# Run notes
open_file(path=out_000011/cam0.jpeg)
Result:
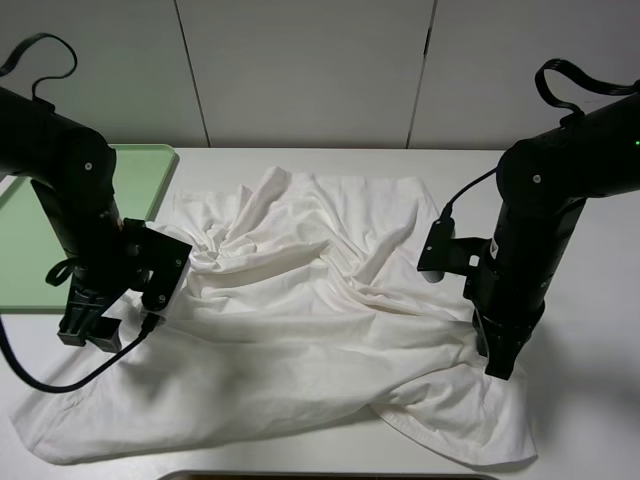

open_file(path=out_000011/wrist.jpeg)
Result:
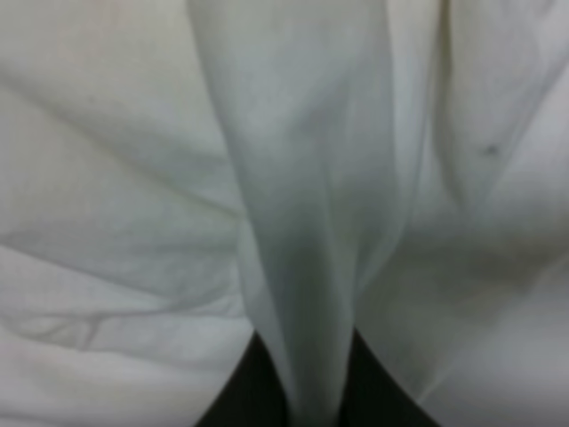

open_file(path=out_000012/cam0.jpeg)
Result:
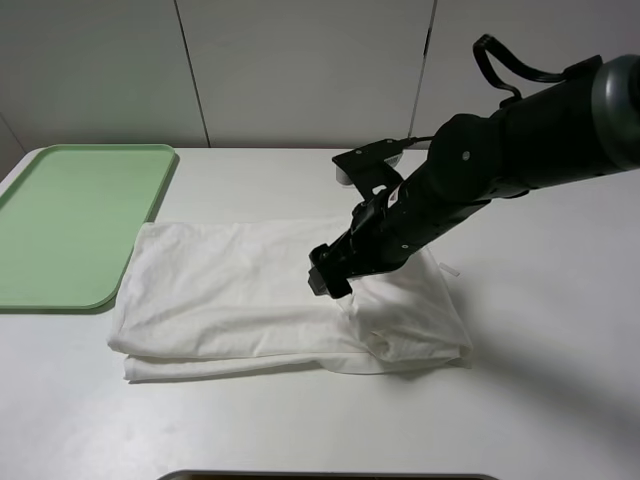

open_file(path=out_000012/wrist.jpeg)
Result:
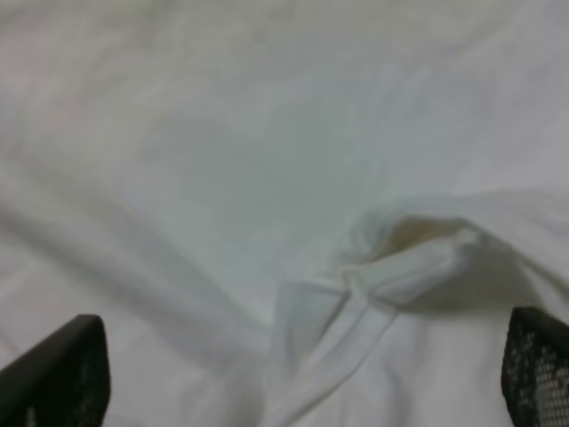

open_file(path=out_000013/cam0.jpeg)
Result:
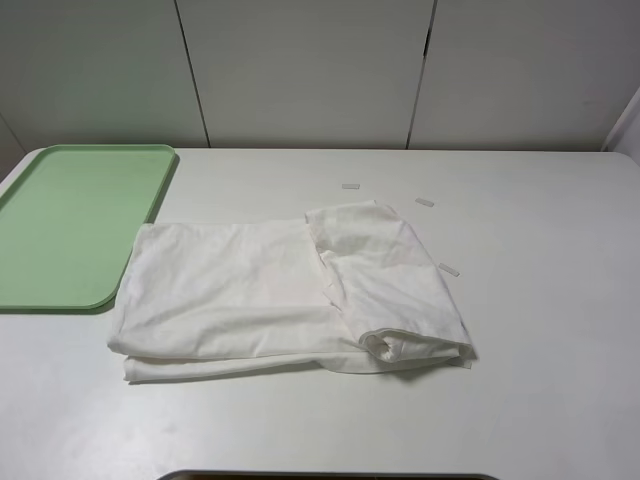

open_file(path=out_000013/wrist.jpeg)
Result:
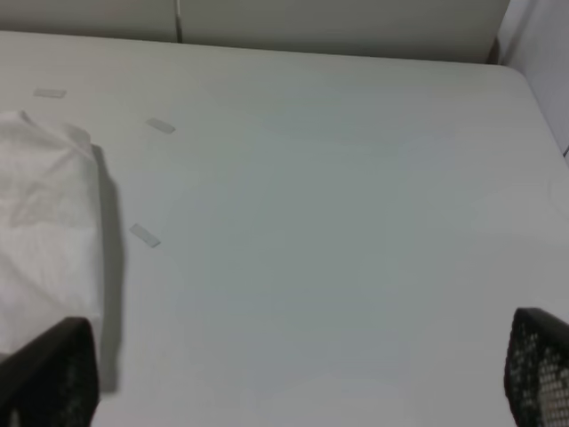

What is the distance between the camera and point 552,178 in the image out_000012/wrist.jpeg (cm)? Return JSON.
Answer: {"value_cm": 18.3}
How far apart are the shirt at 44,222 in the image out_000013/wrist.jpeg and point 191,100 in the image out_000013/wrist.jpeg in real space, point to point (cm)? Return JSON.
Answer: {"value_cm": 22.2}
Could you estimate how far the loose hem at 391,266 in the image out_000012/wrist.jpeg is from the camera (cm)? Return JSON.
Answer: {"value_cm": 18.3}
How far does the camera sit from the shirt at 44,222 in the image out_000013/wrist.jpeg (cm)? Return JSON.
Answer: {"value_cm": 45.6}
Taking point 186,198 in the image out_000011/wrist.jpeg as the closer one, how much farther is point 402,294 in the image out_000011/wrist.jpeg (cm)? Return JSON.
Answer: {"value_cm": 2.2}
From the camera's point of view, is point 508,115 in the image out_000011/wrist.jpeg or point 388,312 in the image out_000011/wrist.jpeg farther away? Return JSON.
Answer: {"value": "point 388,312 in the image out_000011/wrist.jpeg"}
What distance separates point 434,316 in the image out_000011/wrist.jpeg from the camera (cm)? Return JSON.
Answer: {"value_cm": 14.6}
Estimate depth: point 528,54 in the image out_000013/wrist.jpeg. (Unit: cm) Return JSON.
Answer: {"value_cm": 70.5}
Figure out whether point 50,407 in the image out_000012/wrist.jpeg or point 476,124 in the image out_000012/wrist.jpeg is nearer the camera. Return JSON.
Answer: {"value": "point 50,407 in the image out_000012/wrist.jpeg"}
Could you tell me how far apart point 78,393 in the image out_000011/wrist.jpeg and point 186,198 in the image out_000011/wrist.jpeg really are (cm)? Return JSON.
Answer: {"value_cm": 7.3}
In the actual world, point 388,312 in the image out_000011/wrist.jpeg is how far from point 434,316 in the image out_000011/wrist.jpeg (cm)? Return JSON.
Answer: {"value_cm": 1.2}
